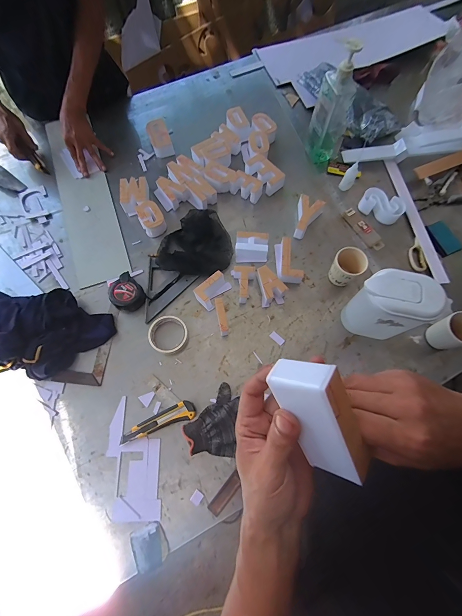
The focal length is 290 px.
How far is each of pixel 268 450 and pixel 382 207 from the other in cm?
79.5

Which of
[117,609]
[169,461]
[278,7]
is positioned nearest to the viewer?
[169,461]

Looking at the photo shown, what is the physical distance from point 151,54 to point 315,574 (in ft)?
6.771

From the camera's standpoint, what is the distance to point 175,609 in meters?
1.190

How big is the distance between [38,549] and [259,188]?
3.437 ft

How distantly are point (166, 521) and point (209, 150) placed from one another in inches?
36.71

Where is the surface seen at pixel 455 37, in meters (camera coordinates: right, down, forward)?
(0.603, -0.724, 0.777)

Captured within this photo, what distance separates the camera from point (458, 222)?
807 mm

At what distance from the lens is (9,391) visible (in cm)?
76.7

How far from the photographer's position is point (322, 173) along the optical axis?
34.70 inches

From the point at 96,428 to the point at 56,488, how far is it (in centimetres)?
31.0

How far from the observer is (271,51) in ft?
3.503

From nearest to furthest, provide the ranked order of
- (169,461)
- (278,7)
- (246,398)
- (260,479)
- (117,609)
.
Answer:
(260,479)
(246,398)
(169,461)
(117,609)
(278,7)

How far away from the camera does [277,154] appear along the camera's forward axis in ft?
3.033

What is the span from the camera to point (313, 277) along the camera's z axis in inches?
30.00

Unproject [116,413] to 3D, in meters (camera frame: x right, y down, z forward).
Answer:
(-0.254, 0.234, 0.644)

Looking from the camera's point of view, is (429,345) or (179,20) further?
(179,20)

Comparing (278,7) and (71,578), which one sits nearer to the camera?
(71,578)

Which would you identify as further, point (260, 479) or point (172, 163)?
point (172, 163)

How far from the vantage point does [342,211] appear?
2.713 feet

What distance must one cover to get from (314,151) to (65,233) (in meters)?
0.760

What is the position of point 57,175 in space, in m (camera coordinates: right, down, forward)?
(-0.518, -0.397, 0.866)

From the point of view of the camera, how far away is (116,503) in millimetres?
589
